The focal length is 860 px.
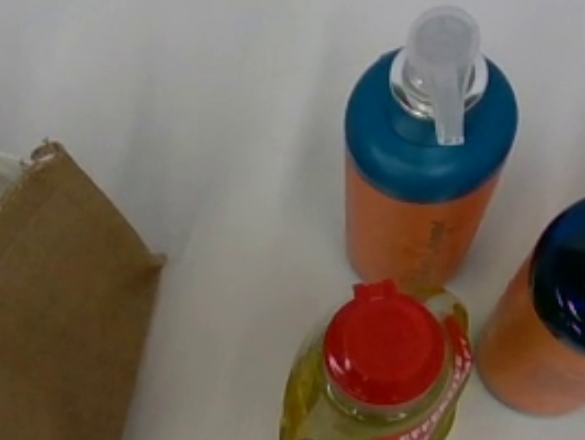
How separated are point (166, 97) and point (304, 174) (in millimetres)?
88

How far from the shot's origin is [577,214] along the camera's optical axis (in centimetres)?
28.9

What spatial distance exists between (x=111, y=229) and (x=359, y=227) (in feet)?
0.34

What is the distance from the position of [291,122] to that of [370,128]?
0.16 m

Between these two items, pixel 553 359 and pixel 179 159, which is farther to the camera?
pixel 179 159

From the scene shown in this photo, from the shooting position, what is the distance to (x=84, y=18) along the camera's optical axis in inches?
19.36

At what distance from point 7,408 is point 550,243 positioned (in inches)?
7.77

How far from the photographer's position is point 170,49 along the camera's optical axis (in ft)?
1.58

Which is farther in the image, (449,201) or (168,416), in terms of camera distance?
(168,416)

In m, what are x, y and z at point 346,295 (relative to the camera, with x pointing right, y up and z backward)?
(0.025, -0.037, -0.426)

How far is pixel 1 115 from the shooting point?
475 mm

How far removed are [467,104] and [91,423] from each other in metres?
0.22

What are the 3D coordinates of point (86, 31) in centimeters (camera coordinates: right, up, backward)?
(-11.6, 10.6, -48.9)

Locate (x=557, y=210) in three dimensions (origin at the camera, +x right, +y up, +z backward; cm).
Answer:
(12.1, 0.3, -43.5)

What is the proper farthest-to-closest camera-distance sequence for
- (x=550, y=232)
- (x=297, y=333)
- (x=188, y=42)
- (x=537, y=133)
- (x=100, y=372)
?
(x=188, y=42)
(x=537, y=133)
(x=297, y=333)
(x=100, y=372)
(x=550, y=232)

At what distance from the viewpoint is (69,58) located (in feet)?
1.59

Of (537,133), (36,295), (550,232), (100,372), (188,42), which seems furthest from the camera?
(188,42)

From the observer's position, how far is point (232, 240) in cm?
44.0

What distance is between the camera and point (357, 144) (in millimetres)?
306

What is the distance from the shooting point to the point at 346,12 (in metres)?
0.48

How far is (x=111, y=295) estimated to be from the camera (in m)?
0.40

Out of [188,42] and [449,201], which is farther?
[188,42]

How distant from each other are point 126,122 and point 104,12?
0.231 feet
